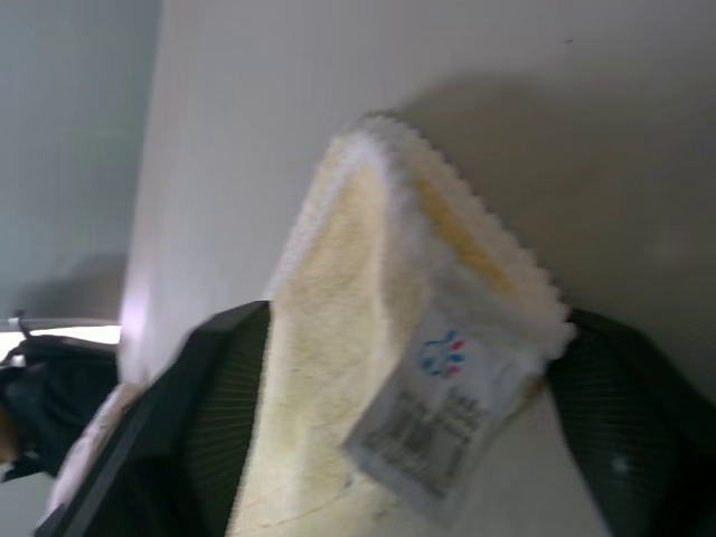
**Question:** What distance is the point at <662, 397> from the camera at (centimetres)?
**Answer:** 6.4 centimeters

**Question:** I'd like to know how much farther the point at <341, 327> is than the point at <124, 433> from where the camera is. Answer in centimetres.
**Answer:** 8.4 centimeters

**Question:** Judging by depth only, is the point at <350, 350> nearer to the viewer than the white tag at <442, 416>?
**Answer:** no

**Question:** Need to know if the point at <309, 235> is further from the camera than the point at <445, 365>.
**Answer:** yes

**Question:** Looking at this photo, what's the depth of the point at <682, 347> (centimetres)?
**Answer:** 7.7 centimeters

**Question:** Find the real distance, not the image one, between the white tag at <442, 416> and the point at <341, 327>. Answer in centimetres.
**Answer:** 6.8 centimeters

